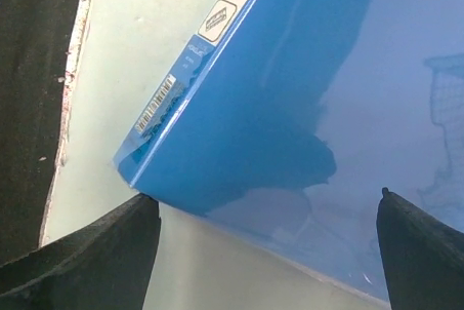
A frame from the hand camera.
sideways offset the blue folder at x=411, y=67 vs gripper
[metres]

I'd say 0.054 m to the right.

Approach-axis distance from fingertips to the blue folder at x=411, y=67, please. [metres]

Roughly 0.048 m ahead of the tips.

